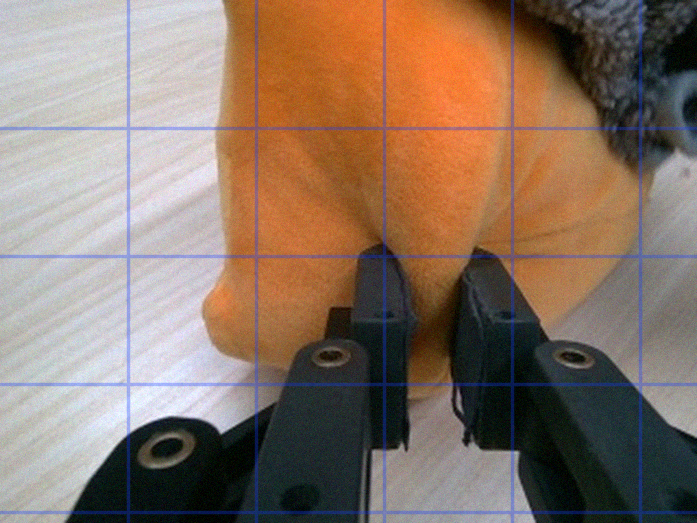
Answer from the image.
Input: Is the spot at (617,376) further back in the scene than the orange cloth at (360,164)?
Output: no
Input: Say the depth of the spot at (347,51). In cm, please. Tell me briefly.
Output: Roughly 8.3 centimetres from the viewpoint.
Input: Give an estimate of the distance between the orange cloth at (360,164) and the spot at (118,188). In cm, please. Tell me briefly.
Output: Around 14.5 centimetres.
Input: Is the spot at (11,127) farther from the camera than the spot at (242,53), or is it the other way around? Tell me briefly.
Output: The spot at (11,127).
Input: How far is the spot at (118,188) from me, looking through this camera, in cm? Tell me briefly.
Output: It's 19.7 centimetres away.
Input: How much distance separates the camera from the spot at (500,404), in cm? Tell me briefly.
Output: Somewhere near 7.6 centimetres.
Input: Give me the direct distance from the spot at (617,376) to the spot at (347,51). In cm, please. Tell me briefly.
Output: ~6.8 centimetres
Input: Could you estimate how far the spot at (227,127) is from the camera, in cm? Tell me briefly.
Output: About 9.6 centimetres.
